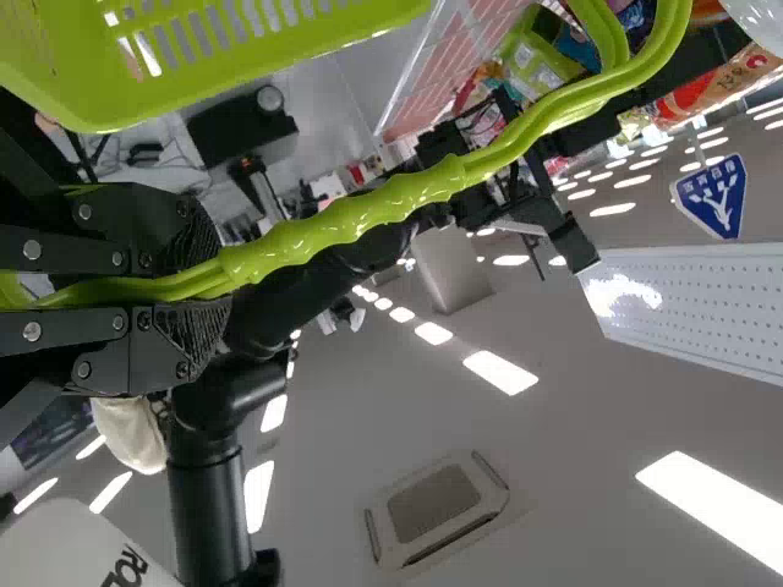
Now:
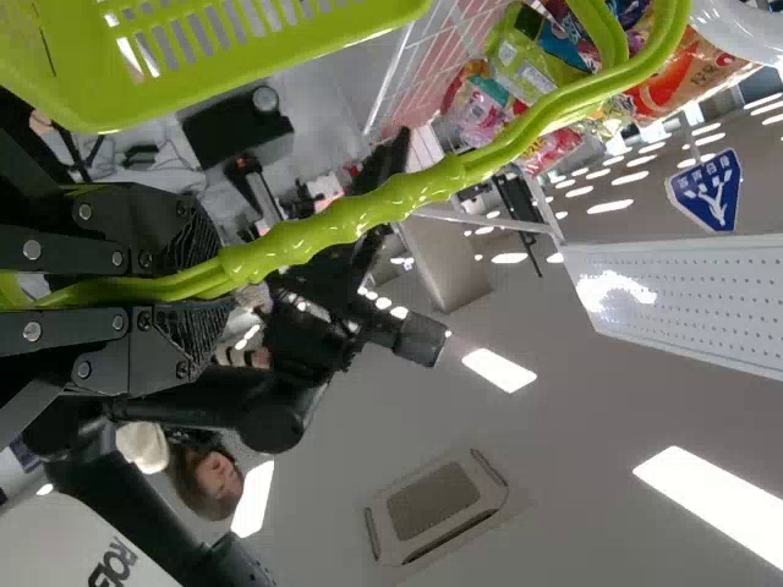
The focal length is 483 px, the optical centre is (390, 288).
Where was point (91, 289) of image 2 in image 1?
on the gripper
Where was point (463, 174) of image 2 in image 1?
moved
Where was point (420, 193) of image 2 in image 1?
moved
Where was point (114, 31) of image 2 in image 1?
moved
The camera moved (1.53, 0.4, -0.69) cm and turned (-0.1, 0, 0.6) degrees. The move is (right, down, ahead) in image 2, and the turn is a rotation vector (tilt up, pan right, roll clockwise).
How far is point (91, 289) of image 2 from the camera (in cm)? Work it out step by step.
In image 1: it moves with the camera, so can't triangulate
Depth: about 13.6 cm
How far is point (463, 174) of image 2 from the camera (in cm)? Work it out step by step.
In image 1: it moved, so can't triangulate
Depth: about 16.0 cm
